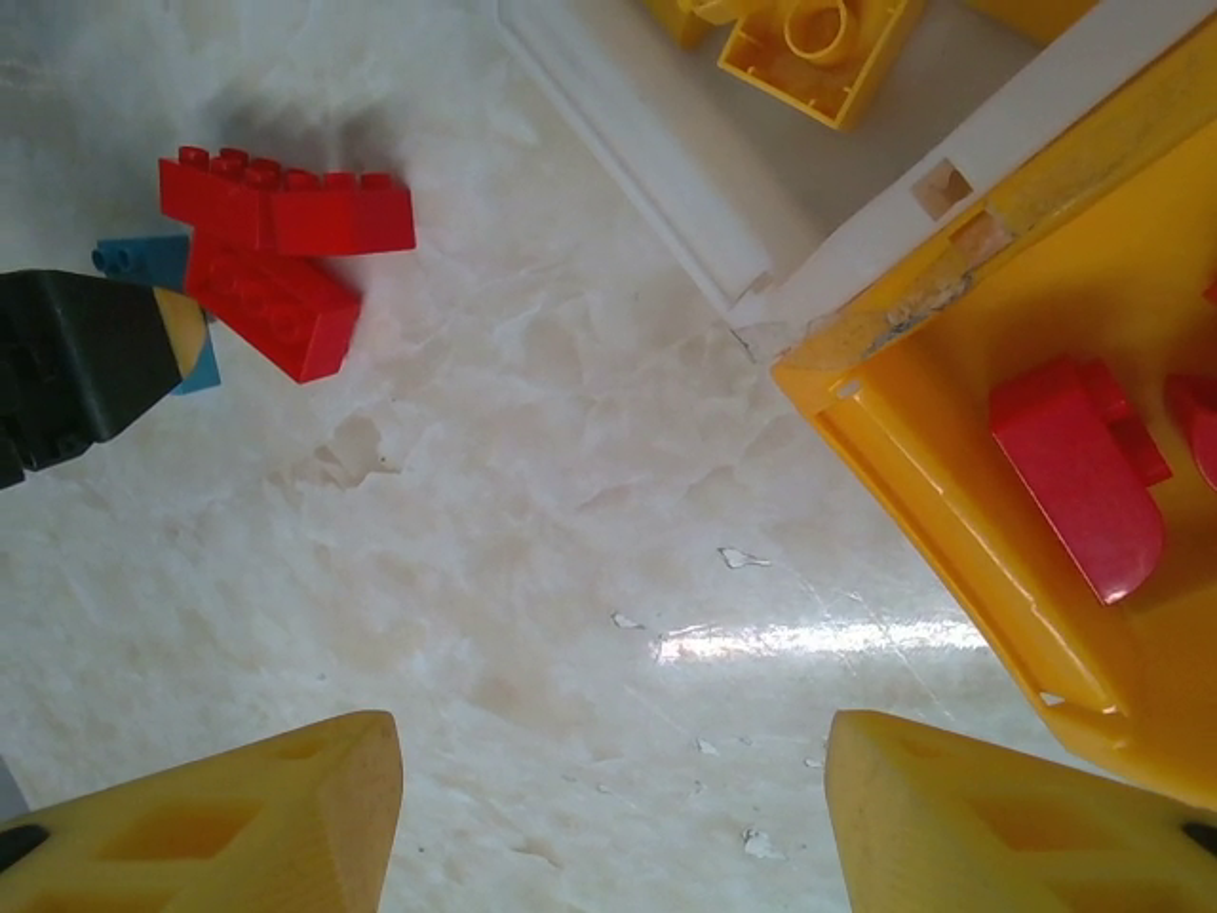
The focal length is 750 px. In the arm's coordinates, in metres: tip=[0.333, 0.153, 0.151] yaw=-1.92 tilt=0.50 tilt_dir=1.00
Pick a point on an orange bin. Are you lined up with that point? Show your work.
Orange bin: at (951, 516)
Going straight down, the gripper lands at: (845, 440)
Gap right in the image: about 0.031 m
Gap up in the image: about 0.000 m
Image right, in the arm's axes = (cos(yaw), sin(yaw)) = (cos(-1.92), sin(-1.92)) = (-0.342, -0.940)
Image up, in the arm's axes = (-sin(yaw), cos(yaw)) = (0.940, -0.342)
Move = gap right * image right + gap up * image up = 0.031 * (-0.342, -0.940) + 0.000 * (0.940, -0.342) = (-0.011, -0.029) m
Goal = tip + move = (0.333, 0.153) + (-0.011, -0.029) = (0.322, 0.124) m
Distance to move = sqrt((-0.011)^2 + (-0.029)^2) = 0.031 m
Lined up (within 0.02 m)? 0.031 >= 0.02, so no
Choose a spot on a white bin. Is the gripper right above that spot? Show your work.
White bin: at (647, 160)
Going straight down, the gripper lands at: (845, 440)
Gap right in the image: about -0.043 m
Gap up in the image: about 0.073 m
Image right, in the arm's axes = (cos(yaw), sin(yaw)) = (cos(-1.92), sin(-1.92)) = (-0.342, -0.940)
Image up, in the arm's axes = (-sin(yaw), cos(yaw)) = (0.940, -0.342)
Move = gap right * image right + gap up * image up = -0.043 * (-0.342, -0.940) + 0.073 * (0.940, -0.342) = (0.083, 0.015) m
Goal = tip + move = (0.333, 0.153) + (0.083, 0.015) = (0.416, 0.168) m
Distance to move = sqrt(0.083^2 + 0.015^2) = 0.084 m
Lined up (within 0.02 m)? 0.084 >= 0.02, so no
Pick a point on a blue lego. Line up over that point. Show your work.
Blue lego: at (139, 257)
Going straight down, the gripper lands at: (845, 440)
Gap right in the image: about -0.274 m
Gap up in the image: about 0.043 m
Image right, in the arm's axes = (cos(yaw), sin(yaw)) = (cos(-1.92), sin(-1.92)) = (-0.342, -0.940)
Image up, in the arm's axes = (-sin(yaw), cos(yaw)) = (0.940, -0.342)
Move = gap right * image right + gap up * image up = -0.274 * (-0.342, -0.940) + 0.043 * (0.940, -0.342) = (0.134, 0.243) m
Goal = tip + move = (0.333, 0.153) + (0.134, 0.243) = (0.467, 0.396) m
Distance to move = sqrt(0.134^2 + 0.243^2) = 0.277 m
Lined up already (within 0.02 m)? 0.277 >= 0.02, so no
